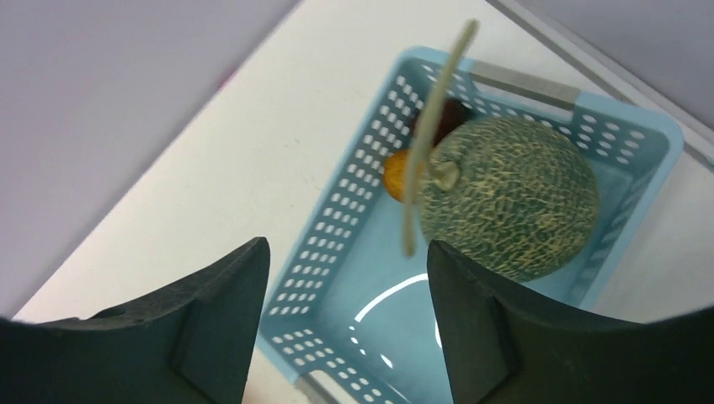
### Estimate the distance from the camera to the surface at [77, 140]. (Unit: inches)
20.2 inches

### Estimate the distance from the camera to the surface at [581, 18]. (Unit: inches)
13.8 inches

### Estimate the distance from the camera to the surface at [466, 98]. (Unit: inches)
12.9 inches

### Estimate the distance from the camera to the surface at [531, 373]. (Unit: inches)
2.5 inches

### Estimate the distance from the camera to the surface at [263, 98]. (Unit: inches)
19.9 inches

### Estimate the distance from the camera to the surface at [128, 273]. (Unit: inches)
22.1 inches

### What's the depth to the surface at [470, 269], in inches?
4.1 inches

